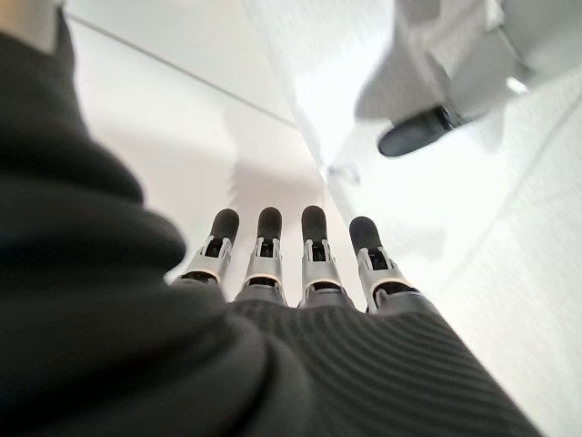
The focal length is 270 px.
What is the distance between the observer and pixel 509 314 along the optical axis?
1.532 feet

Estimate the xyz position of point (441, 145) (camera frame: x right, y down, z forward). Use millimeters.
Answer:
(297, -130, 465)

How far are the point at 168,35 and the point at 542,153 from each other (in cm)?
55.7

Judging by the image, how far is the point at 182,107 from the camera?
0.18 metres

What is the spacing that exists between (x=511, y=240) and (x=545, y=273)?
0.07m

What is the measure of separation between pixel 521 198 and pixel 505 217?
3.7 centimetres

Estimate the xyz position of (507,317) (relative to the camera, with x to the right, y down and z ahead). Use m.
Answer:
(0.418, 0.169, 0.468)

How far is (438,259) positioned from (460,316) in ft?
0.37

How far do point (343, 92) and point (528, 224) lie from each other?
0.38 m

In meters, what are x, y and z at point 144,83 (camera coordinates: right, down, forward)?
(-0.073, -0.080, 0.158)

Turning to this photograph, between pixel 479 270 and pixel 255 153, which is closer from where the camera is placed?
pixel 255 153

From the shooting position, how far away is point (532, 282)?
0.45 meters

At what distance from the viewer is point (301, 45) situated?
50.2cm

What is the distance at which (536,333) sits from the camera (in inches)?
17.97

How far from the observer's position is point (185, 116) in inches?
7.21

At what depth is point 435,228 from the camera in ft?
1.59

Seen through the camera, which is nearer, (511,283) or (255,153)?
(255,153)

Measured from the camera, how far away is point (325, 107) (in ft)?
1.67

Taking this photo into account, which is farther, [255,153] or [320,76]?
[320,76]

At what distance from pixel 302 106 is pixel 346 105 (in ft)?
0.27

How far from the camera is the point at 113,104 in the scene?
0.436 feet
